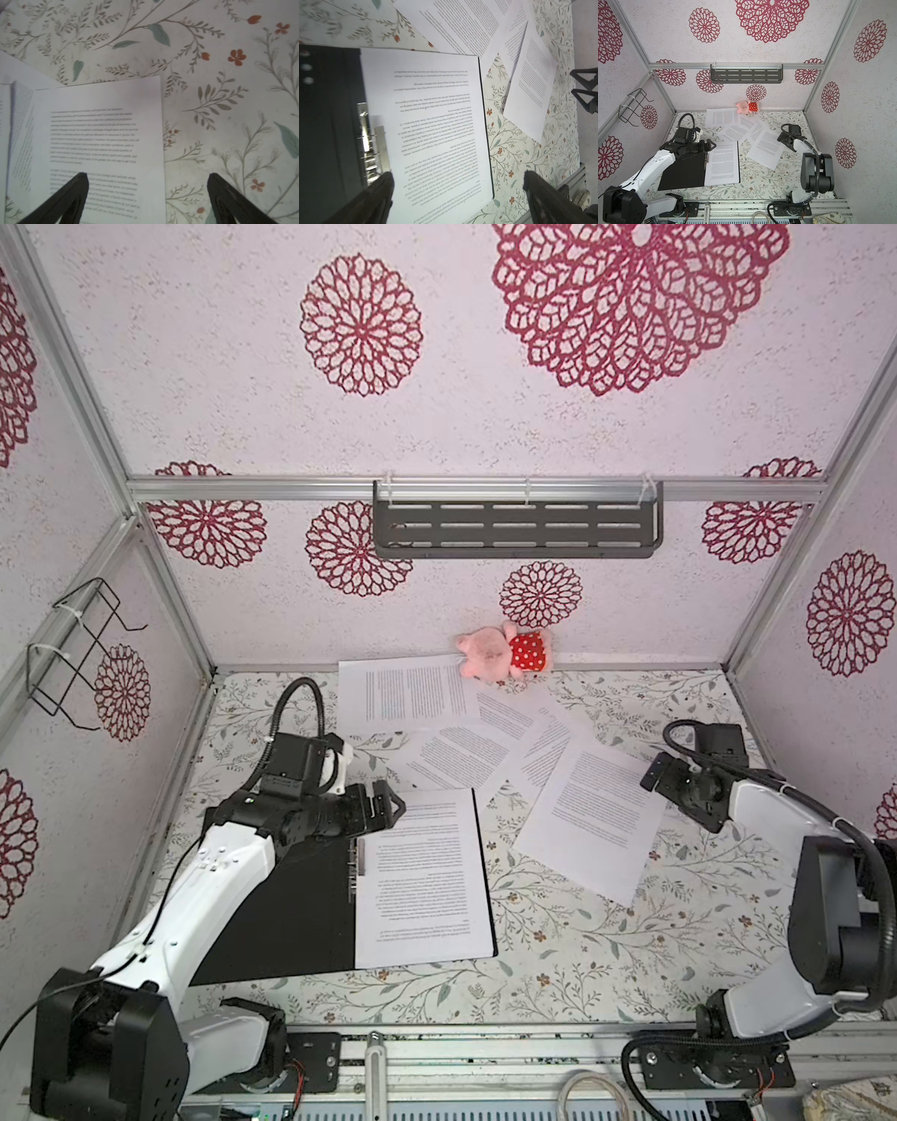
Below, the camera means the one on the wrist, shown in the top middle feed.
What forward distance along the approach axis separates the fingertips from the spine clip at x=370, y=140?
0.087 m ahead.
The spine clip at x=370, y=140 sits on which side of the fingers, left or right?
The spine clip at x=370, y=140? left.
